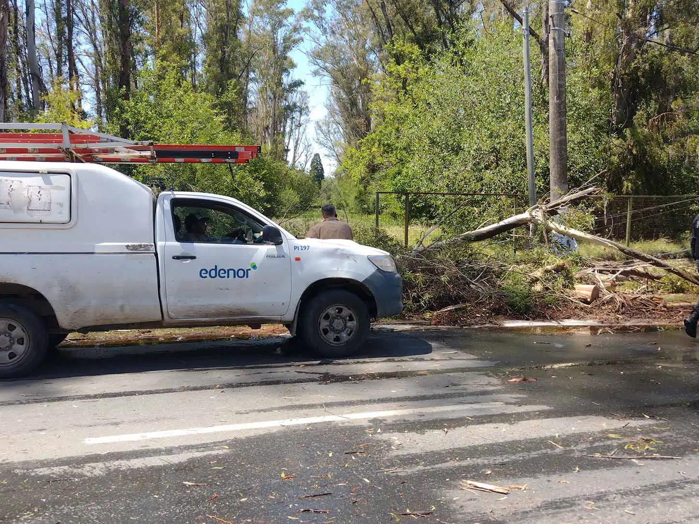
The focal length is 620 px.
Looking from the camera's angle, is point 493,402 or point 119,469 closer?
point 119,469

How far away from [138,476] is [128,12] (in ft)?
89.2

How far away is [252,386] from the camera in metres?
6.12

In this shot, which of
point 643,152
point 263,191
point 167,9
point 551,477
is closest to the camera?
point 551,477

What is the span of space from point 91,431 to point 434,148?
1959cm

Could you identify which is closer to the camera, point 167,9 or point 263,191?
point 263,191

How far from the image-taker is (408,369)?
680 cm

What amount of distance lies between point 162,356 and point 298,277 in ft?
6.45

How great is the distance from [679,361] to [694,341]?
1.55 meters

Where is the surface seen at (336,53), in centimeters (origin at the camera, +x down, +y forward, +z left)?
(-1479, 4388, 93)

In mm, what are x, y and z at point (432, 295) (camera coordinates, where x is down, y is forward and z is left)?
(556, 10306, -1395)

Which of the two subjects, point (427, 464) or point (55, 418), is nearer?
point (427, 464)

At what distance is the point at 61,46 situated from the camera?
130 feet

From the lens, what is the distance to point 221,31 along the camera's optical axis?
46.6m

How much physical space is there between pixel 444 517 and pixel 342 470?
86 centimetres

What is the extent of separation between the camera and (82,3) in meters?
40.0

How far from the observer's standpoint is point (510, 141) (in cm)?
2011

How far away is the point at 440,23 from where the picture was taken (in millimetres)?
33703

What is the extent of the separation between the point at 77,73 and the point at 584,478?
146ft

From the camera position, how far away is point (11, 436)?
473 centimetres

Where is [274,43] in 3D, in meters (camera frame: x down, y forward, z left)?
(-19.97, 56.65, 6.87)

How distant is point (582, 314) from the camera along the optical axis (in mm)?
10292

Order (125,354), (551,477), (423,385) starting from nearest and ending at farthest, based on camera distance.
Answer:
(551,477) < (423,385) < (125,354)
